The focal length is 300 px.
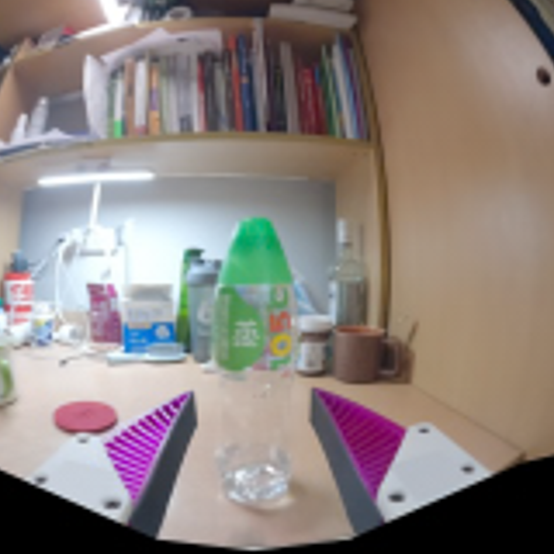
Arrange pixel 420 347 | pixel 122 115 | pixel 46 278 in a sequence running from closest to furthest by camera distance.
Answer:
pixel 420 347
pixel 122 115
pixel 46 278

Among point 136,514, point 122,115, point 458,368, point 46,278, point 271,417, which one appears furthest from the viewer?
point 46,278

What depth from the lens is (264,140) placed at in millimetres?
543

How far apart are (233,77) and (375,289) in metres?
0.54

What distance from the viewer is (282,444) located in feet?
0.67

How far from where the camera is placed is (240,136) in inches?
21.04

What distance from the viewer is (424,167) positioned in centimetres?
44.6

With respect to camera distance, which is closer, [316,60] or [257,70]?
[257,70]

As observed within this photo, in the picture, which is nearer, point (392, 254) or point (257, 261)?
point (257, 261)

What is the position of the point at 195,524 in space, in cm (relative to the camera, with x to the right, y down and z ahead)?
(-5.6, 18.8, 16.3)

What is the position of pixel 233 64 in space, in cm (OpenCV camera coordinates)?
(-8.6, -47.3, 54.6)

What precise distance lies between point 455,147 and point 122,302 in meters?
0.69

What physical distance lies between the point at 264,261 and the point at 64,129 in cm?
102.8

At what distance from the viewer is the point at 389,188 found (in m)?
0.58

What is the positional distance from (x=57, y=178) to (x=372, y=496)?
0.77 m

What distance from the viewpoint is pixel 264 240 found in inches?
8.00

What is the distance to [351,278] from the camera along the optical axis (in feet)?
2.09

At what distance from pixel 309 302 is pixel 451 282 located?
354mm

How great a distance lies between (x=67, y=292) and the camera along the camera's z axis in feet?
2.55

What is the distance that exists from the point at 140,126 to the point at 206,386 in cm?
52.4

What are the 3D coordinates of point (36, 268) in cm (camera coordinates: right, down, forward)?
(-68.6, -2.4, 66.6)

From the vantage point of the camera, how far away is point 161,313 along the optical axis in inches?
25.21

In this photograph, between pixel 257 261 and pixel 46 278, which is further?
pixel 46 278
